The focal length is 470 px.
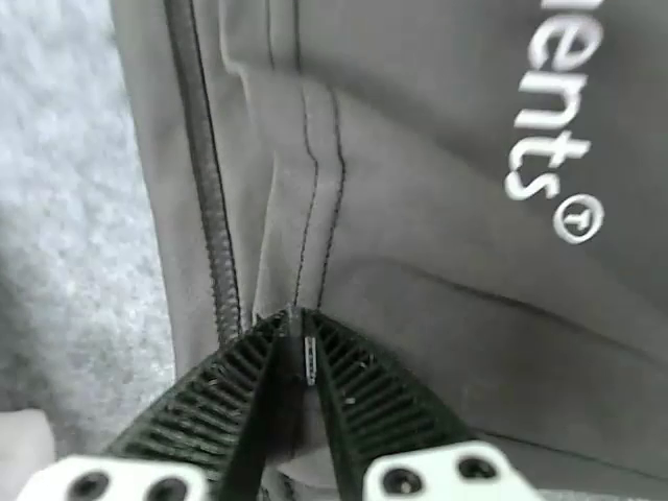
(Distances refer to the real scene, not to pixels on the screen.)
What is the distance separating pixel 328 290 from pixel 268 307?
0.016m

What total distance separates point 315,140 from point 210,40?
34mm

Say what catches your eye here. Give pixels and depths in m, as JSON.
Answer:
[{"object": "dark olive shirt", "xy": [419, 188], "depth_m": 0.119}]

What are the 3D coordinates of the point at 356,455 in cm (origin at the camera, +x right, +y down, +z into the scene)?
(0.6, 3.5, 7.9)

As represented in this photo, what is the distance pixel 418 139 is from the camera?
0.387 feet

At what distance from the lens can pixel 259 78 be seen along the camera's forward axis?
0.377 feet

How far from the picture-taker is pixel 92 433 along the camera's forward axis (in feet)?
0.453

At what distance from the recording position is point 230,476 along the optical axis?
78 mm

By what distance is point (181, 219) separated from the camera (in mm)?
119

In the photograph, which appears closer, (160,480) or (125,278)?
(160,480)

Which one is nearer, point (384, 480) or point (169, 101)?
point (384, 480)

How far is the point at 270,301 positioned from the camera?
4.91 inches

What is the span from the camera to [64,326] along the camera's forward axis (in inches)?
5.12

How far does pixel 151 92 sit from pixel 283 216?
0.139 feet

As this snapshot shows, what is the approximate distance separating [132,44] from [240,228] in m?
0.049

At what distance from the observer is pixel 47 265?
0.415ft

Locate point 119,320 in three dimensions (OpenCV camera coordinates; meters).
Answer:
(-0.055, 0.021, 0.130)

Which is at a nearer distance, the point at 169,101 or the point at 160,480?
the point at 160,480
